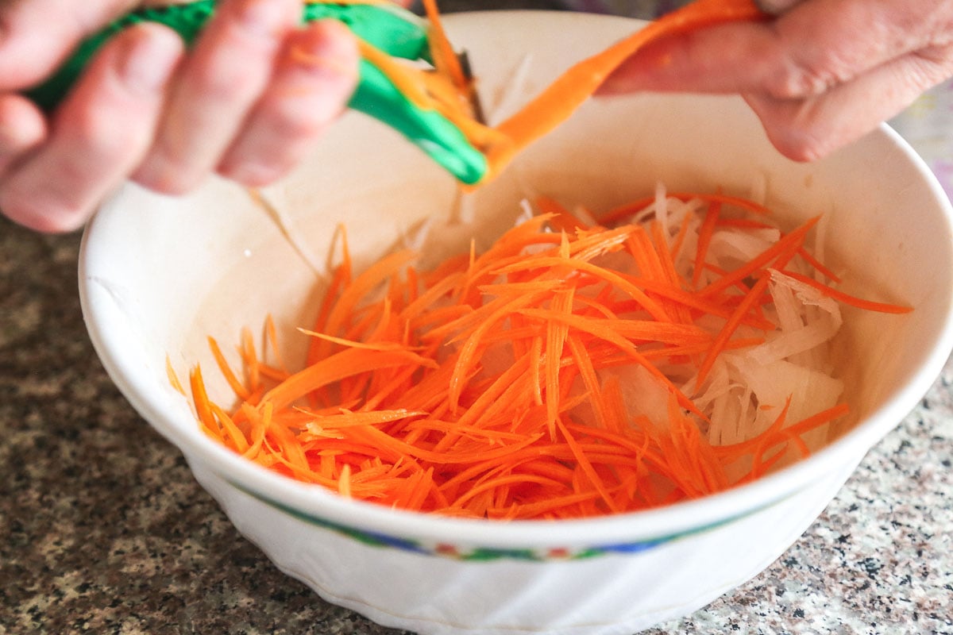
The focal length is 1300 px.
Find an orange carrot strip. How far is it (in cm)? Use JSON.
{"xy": [847, 296], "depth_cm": 31.3}
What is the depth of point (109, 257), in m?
0.287
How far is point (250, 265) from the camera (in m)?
0.342
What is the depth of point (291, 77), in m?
0.232
